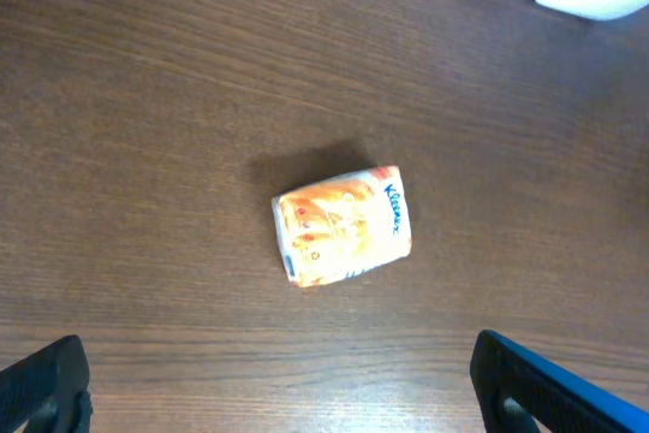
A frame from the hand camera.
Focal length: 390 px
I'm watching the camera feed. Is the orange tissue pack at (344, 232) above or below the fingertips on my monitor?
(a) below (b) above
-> b
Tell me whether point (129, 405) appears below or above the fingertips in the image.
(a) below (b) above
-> a
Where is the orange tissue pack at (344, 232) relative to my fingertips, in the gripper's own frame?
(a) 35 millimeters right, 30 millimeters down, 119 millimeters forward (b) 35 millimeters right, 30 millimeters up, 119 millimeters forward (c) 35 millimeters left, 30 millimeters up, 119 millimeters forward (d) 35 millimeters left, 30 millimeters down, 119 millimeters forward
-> a
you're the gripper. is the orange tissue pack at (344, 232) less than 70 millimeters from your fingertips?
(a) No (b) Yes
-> a
